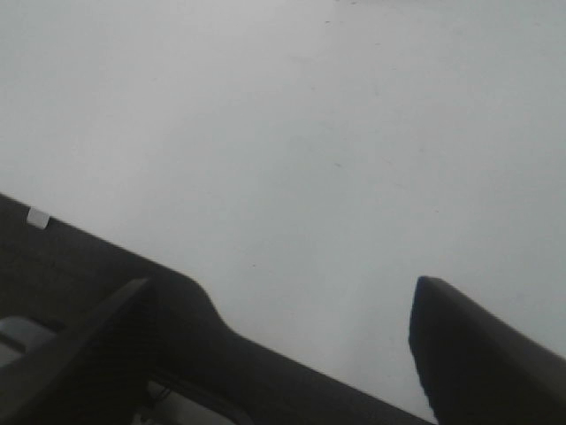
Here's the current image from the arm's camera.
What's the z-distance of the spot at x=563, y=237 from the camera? 360 mm.
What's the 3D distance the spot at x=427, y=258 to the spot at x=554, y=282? 97 mm.
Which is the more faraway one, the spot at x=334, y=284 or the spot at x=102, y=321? The spot at x=334, y=284.
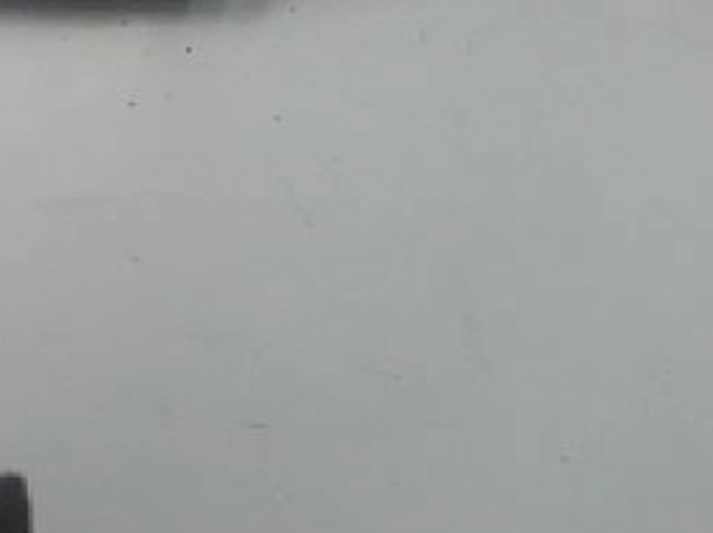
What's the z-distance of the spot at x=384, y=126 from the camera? 497 mm.
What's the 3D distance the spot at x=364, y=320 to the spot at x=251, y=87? 121 mm.
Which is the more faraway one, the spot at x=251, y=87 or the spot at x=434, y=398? The spot at x=251, y=87.
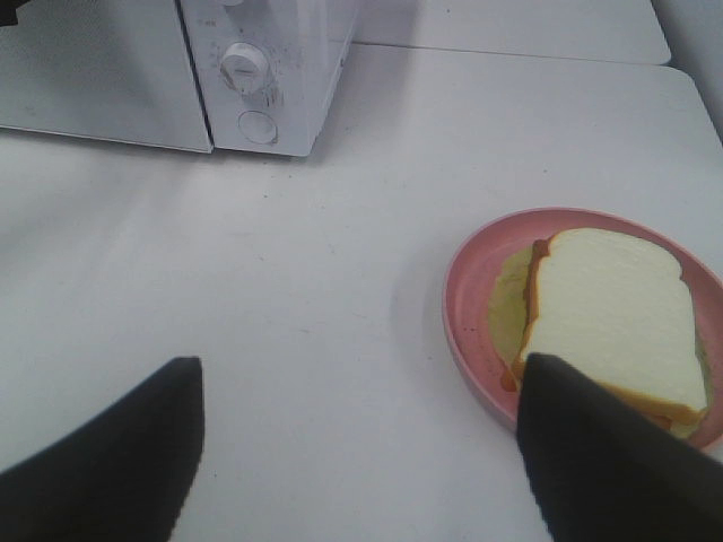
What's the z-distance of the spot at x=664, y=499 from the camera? 70 mm.
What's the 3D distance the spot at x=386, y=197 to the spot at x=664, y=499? 452 mm.
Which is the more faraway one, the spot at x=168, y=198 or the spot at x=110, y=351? The spot at x=168, y=198.
